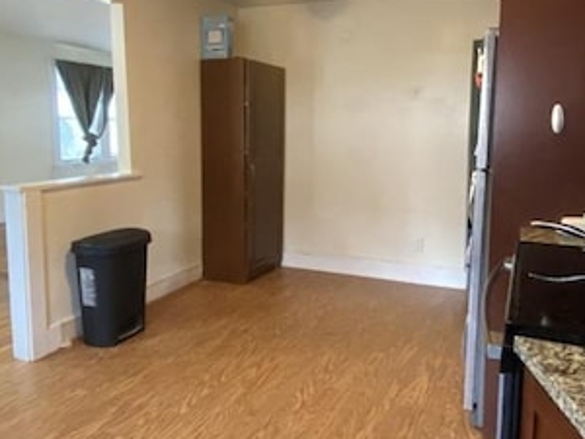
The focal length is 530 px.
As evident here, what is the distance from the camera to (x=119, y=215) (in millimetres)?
3581

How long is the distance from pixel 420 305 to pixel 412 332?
510 millimetres

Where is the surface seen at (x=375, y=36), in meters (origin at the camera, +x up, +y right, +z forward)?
(1.50, 0.69, 4.13)

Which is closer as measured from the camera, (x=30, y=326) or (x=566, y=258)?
(x=566, y=258)

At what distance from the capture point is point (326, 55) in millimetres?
4352

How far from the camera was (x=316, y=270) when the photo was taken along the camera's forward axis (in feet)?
15.3

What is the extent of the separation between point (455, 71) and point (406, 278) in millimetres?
1710

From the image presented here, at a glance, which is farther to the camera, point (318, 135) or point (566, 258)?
point (318, 135)

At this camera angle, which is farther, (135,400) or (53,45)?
(53,45)

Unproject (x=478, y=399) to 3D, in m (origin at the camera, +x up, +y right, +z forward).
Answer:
(-0.75, 0.80, 2.24)

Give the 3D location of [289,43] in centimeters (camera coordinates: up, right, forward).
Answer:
(155, -1, 448)

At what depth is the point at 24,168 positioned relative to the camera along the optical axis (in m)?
6.85

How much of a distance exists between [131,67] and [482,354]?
2.80 m

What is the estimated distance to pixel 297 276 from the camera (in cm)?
452

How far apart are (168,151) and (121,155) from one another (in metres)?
0.38

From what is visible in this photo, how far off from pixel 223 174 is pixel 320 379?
1.99 meters

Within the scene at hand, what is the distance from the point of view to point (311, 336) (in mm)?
3271

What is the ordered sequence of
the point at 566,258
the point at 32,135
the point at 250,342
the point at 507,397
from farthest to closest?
the point at 32,135 > the point at 250,342 > the point at 566,258 > the point at 507,397

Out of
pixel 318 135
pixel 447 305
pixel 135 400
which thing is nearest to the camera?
pixel 135 400

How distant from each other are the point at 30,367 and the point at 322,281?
7.09 ft

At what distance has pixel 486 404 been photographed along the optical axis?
222 centimetres

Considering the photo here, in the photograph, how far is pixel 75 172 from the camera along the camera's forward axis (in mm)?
7646

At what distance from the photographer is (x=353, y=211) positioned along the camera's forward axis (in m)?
4.49
